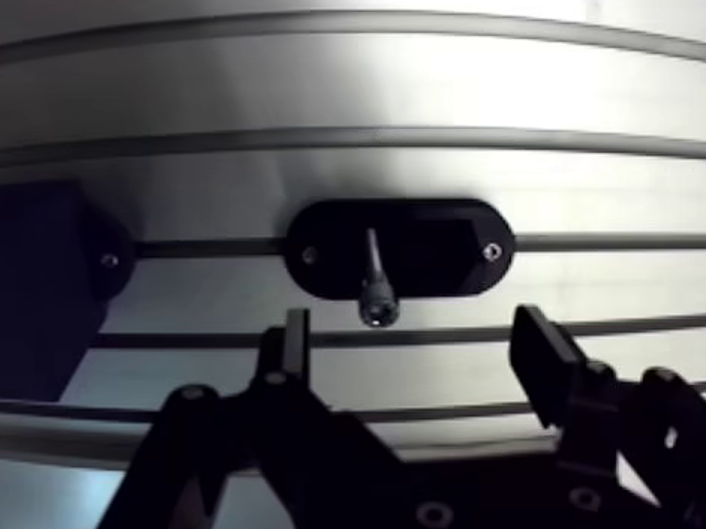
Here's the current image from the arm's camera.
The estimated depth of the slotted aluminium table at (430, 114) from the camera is 23.9 cm.
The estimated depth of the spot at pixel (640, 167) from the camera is 25.4 cm.
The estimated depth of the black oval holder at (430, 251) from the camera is 25.2 cm.
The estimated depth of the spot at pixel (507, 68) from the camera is 23.2 cm.
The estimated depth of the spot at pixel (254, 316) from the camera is 27.5 cm.
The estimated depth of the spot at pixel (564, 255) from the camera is 27.1 cm.
